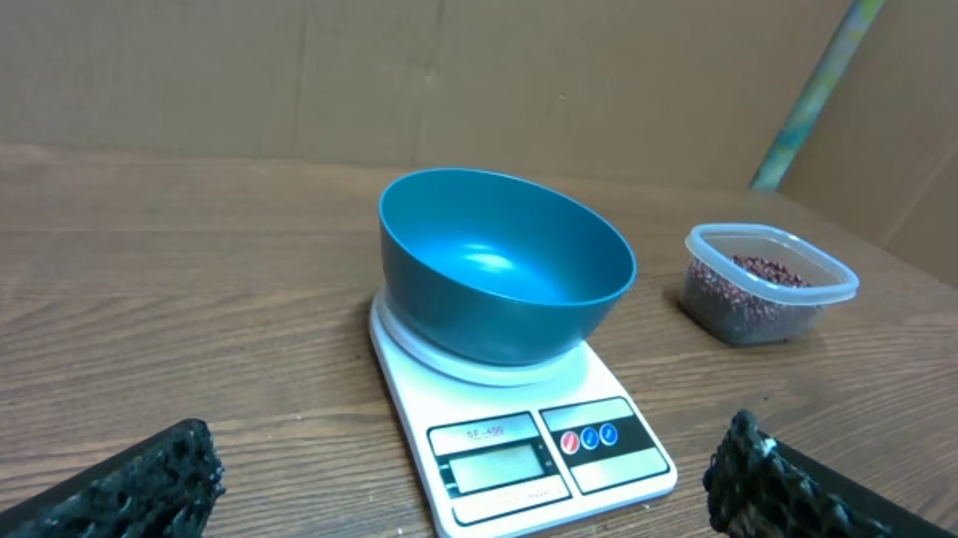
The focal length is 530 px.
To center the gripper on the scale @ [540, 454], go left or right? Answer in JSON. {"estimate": "right"}
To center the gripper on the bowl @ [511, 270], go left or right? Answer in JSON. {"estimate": "right"}
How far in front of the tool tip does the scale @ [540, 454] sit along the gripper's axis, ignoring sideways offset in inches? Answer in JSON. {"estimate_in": 5.8}
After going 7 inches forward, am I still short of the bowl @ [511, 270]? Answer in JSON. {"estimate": true}
